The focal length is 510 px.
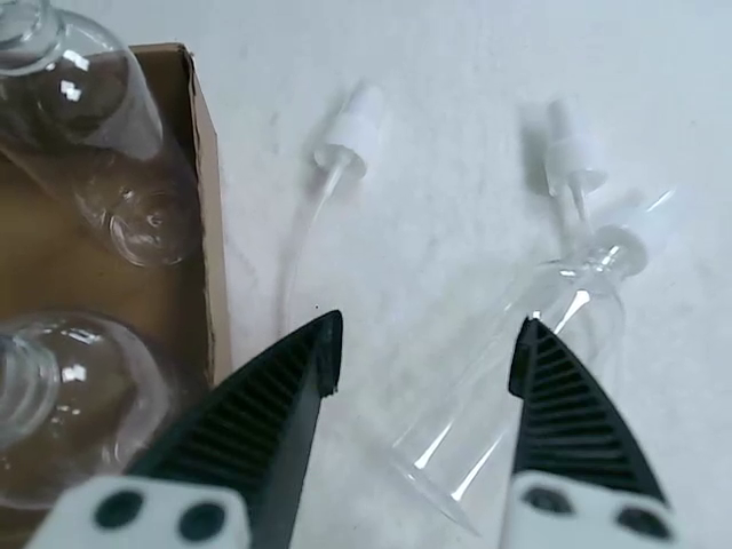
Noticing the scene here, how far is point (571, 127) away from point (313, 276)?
0.137 meters

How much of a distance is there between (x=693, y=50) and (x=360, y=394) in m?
0.268

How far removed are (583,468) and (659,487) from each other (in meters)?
0.011

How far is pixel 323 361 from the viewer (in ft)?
0.408

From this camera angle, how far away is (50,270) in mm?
211

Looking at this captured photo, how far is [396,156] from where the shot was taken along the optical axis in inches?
9.79

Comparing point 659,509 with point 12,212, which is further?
point 12,212

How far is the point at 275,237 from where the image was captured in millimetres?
228

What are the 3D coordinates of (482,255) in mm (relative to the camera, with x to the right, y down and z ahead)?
(45, -9, 231)

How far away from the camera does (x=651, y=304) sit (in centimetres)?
22.7

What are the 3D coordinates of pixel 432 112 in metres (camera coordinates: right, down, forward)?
(0.026, -0.082, 0.260)

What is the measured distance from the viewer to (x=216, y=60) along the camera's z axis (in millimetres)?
265

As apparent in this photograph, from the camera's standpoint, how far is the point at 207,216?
0.582 feet

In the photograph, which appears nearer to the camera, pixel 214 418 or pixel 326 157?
pixel 214 418

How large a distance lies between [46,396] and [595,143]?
22.7 centimetres

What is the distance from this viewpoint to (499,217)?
0.784 feet

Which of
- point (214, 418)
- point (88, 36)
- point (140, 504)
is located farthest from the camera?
point (88, 36)

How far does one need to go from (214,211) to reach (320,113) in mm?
86

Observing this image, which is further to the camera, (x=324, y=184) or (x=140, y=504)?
(x=324, y=184)

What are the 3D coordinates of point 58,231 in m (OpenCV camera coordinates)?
(-0.135, -0.018, 0.217)

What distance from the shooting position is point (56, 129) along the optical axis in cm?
13.2

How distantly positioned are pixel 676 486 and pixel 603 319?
69 mm

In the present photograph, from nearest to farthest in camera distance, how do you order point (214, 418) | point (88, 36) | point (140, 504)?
point (140, 504) < point (214, 418) < point (88, 36)
